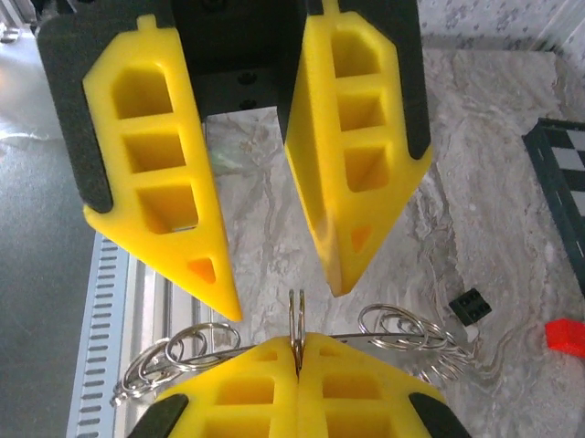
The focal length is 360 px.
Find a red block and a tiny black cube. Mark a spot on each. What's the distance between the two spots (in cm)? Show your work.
Red block: pixel (565, 333), depth ≈ 39.5 cm
Tiny black cube: pixel (470, 307), depth ≈ 40.6 cm
Gap across the image ≈ 10.5 cm
Depth gap = 40.6 - 39.5 = 1.1 cm
Distance = √(gap across the image² + depth gap²) = √(10.5² + 1.1²) = 10.6 cm
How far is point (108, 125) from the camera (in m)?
0.071
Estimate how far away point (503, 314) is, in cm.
42.6
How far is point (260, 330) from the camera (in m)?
0.383
